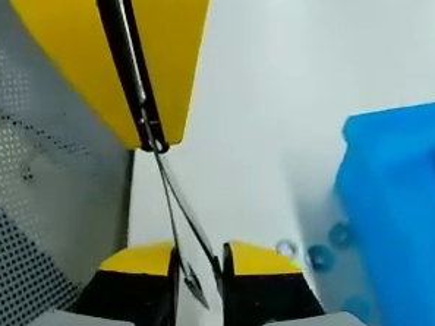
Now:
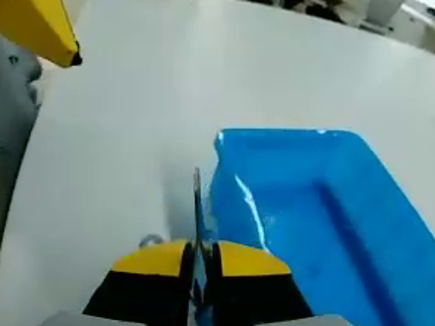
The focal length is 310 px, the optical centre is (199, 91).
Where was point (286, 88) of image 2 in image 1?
[384, 51]
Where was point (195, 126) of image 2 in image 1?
[308, 111]
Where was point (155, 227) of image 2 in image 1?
[289, 229]
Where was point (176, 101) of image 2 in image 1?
[282, 84]
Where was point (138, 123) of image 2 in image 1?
[250, 115]
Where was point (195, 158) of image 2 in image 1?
[315, 147]
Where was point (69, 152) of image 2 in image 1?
[185, 161]
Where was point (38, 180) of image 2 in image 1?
[158, 197]
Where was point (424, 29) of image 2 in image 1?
out of view
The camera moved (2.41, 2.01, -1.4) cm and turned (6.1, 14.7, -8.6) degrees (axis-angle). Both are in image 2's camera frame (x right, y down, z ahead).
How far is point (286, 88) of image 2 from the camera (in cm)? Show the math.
Match in image 1: (384, 51)
Lens distortion: too large to triangulate
Depth ≈ 38.2 cm
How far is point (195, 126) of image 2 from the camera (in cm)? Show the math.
Match in image 1: (308, 111)
Lens distortion: too large to triangulate
Depth ≈ 27.6 cm
